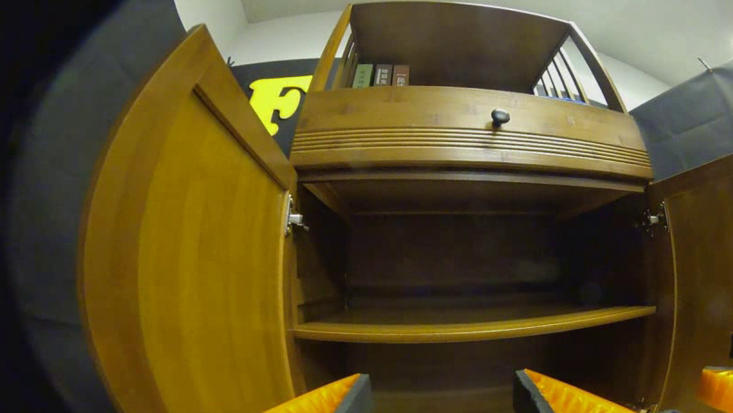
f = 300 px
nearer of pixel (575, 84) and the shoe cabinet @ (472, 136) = shoe cabinet @ (472, 136)
